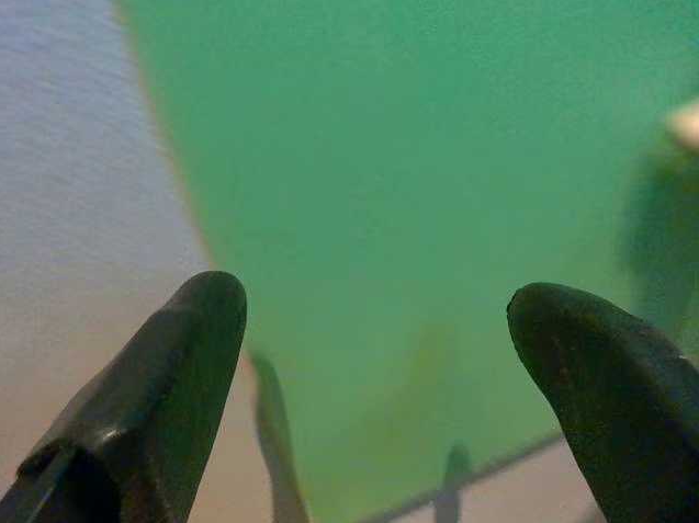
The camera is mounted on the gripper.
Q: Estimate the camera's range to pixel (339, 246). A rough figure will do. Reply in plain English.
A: Close to 5 in.
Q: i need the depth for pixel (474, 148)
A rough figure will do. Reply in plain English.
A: Roughly 5 in.
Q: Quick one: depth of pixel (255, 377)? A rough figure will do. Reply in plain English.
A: Estimated at 6 in.
